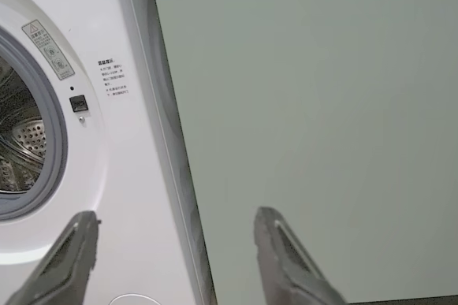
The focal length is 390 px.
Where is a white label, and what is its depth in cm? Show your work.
Position in the image: (35, 29)
Endpoints: (29, 22), (69, 76)
Span in the image = sqrt((69 - 29)^2 + (76 - 22)^2) = 67 px
Physical span: about 8.5 cm
Distance from the camera = focal length * physical span / span in the image = 390 * 8.5 / 67 = 49.5 cm
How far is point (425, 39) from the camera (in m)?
0.456
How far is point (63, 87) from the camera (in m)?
0.537
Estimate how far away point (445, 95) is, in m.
0.481
